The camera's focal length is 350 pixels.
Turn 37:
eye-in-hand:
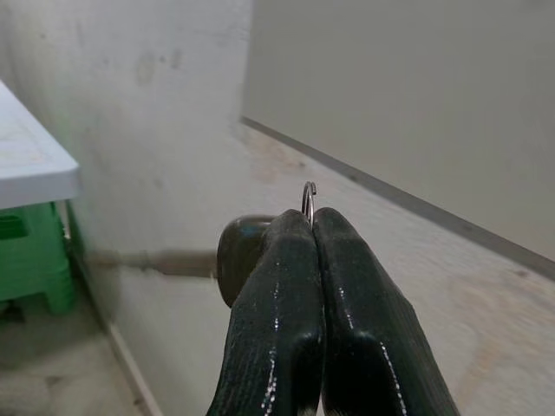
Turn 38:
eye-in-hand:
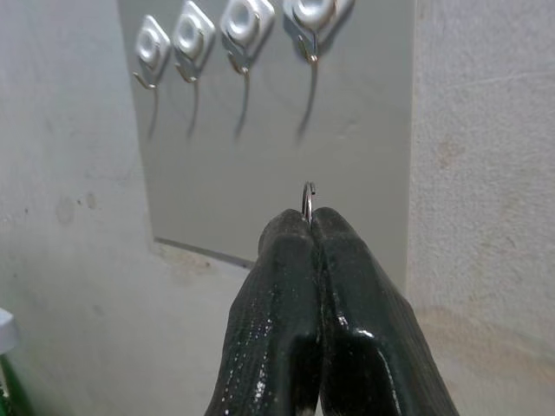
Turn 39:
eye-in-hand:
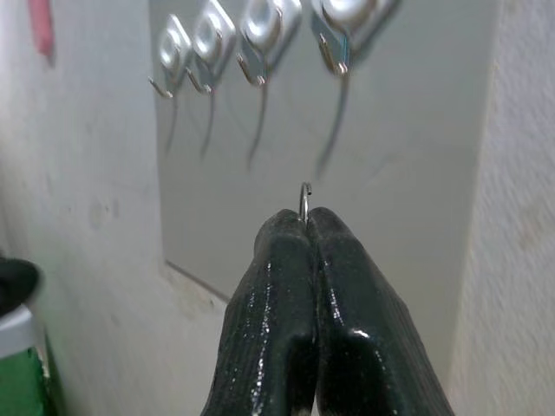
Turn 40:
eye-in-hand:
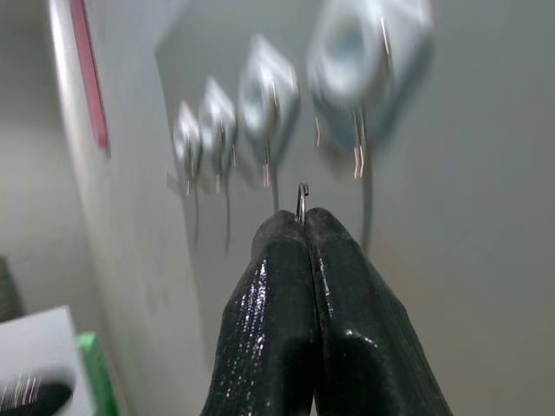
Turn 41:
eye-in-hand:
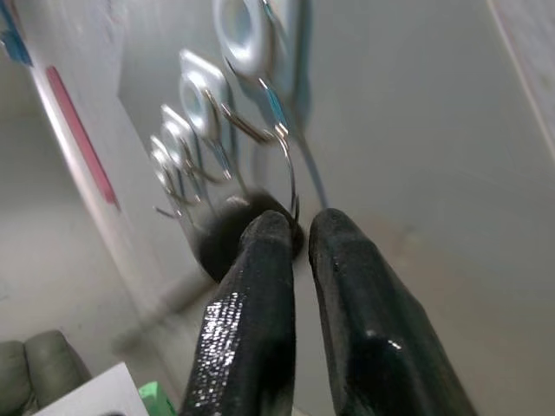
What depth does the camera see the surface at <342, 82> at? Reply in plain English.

The z-distance from the camera to the surface at <342, 82> is 9.4 centimetres.

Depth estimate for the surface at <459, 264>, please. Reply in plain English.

The camera is separated from the surface at <459, 264> by 8.3 centimetres.

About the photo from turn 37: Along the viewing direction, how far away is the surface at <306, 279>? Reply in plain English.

Along the camera's viewing axis, the surface at <306, 279> is 6.5 centimetres out.

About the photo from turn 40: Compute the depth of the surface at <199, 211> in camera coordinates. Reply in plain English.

Looking through the camera, the surface at <199, 211> is about 27.4 centimetres away.

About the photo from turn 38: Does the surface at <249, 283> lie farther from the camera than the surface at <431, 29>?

No.

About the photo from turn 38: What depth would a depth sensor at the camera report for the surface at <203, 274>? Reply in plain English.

Relative to the camera, the surface at <203, 274> sits at a depth of 38.7 centimetres.

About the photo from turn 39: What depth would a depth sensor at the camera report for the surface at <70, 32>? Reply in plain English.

The surface at <70, 32> has a depth from the camera of 52.4 centimetres.

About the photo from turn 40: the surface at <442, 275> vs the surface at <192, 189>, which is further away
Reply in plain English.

Of the surface at <442, 275> and the surface at <192, 189>, the one sitting further away is the surface at <192, 189>.

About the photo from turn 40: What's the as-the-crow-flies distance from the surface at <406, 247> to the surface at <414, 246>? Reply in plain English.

As the crow flies, the surface at <406, 247> to the surface at <414, 246> is 0.3 centimetres.

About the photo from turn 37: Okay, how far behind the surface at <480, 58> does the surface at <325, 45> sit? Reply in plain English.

Taking the surface at <480, 58> as the reference, the surface at <325, 45> is farther away by 7.2 centimetres.

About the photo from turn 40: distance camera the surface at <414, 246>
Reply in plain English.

The photo places the surface at <414, 246> at a depth of 10.7 centimetres.

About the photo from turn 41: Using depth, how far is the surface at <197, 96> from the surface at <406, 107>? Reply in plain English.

The Euclidean distance from the surface at <197, 96> to the surface at <406, 107> measures 10.3 centimetres.

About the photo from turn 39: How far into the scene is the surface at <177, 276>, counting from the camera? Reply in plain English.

The scene depth at the surface at <177, 276> is 37.1 centimetres.

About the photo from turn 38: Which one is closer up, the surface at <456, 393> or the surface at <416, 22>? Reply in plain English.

Between the surface at <456, 393> and the surface at <416, 22>, the lens is nearest to the surface at <416, 22>.

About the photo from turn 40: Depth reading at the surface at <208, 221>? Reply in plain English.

The surface at <208, 221> appears at a camera distance of 25.9 centimetres.

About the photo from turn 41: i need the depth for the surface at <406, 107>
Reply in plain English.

The estimated depth of the surface at <406, 107> from the camera is 8.1 centimetres.

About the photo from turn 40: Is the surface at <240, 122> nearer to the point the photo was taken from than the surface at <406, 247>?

No.

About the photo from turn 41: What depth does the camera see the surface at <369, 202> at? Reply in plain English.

Relative to the camera, the surface at <369, 202> sits at a depth of 10.0 centimetres.

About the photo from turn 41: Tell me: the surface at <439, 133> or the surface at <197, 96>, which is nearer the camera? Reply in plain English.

Between the surface at <439, 133> and the surface at <197, 96>, the lens is nearest to the surface at <439, 133>.

